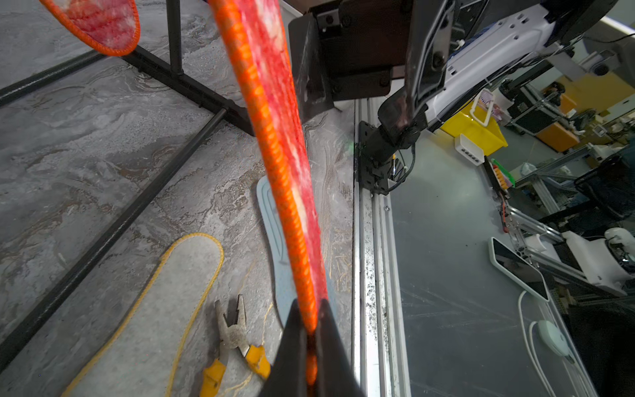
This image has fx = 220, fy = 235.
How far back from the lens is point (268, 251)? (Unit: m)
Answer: I'd estimate 0.308 meters.
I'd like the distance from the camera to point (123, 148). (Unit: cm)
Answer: About 29.2 centimeters.
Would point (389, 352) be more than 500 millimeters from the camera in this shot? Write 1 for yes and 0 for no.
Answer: 0
